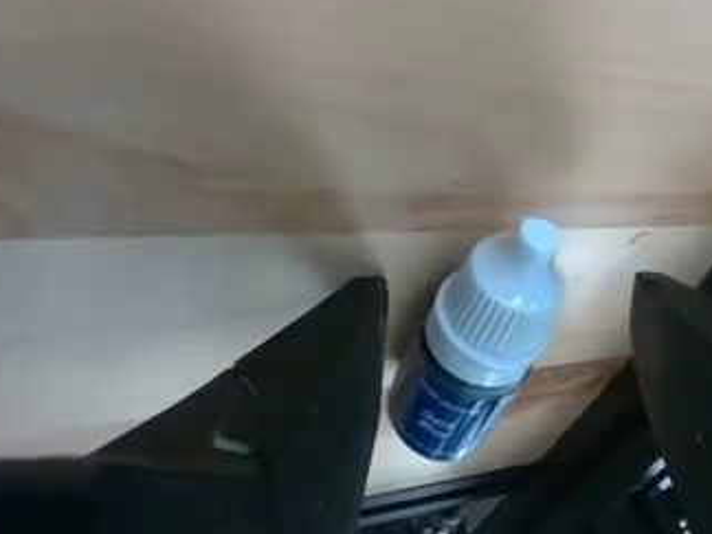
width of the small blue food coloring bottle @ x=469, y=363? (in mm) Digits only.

18

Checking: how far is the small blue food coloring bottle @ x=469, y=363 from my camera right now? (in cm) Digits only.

10.7

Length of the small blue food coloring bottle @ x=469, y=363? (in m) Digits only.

0.044

